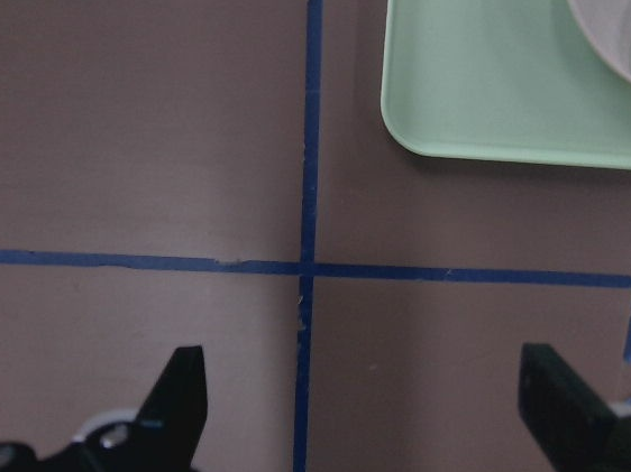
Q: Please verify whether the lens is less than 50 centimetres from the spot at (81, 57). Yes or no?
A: Yes.
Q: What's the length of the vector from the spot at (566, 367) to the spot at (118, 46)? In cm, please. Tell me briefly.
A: approx 32 centimetres
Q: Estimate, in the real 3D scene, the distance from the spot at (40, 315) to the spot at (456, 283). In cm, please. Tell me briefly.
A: Around 29 centimetres.
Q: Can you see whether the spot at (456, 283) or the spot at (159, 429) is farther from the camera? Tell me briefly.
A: Farther: the spot at (456, 283)
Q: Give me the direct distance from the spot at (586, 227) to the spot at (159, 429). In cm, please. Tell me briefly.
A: Just about 34 centimetres.
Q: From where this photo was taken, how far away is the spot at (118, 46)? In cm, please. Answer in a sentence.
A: It's roughly 34 centimetres from the lens.
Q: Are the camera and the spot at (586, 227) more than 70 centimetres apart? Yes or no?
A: No.
